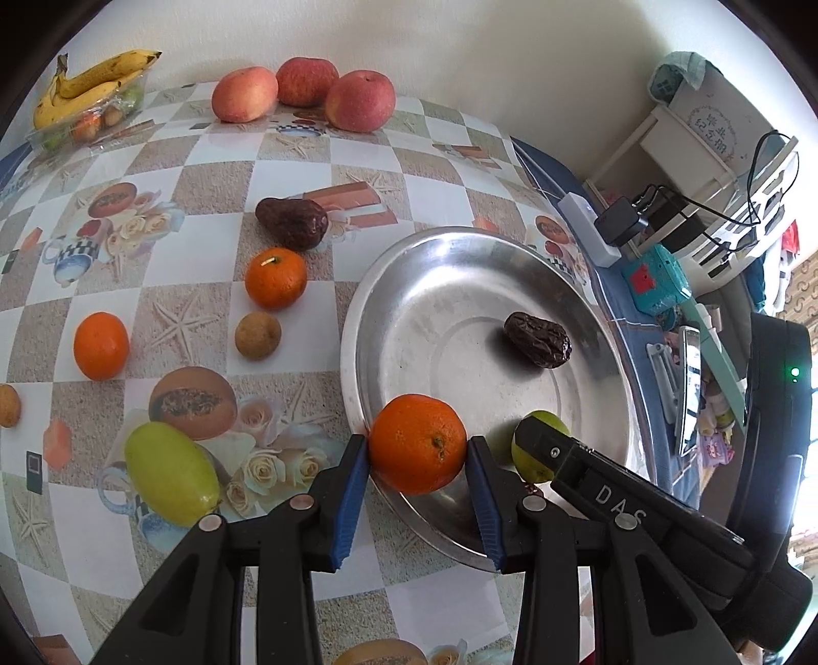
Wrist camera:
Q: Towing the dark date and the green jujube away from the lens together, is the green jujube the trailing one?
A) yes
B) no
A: A
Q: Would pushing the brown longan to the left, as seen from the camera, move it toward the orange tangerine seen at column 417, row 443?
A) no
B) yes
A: A
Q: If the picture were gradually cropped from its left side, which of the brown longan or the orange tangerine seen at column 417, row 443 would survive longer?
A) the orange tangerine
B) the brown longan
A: A
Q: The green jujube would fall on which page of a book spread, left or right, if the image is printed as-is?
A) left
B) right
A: A
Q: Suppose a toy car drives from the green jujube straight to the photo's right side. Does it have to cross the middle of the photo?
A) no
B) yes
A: B
